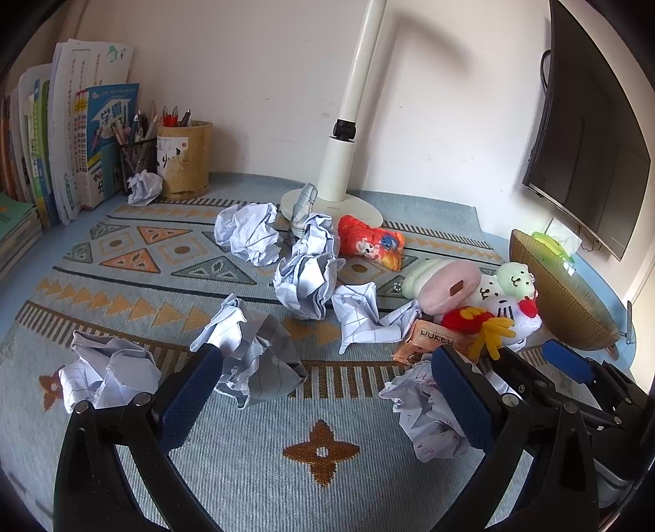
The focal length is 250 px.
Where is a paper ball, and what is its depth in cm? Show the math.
Pixel: (250, 235)
Edges: (243, 205), (251, 263)
Size in pixels = √((251 − 243)² + (263 − 205)²) = 59 px
Physical size ≈ 5.8 cm
Distance = focal length × physical size ÷ size in pixels = 250 × 5.8 ÷ 59 = 24.6 cm
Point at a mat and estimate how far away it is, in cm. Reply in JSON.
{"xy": [135, 287], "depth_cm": 18.6}
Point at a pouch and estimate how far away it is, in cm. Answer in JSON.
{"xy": [371, 242], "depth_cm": 28.6}
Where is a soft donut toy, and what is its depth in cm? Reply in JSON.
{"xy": [448, 285], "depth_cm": 16.3}
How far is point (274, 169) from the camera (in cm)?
42.6
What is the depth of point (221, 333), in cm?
11.8
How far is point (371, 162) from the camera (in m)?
0.429
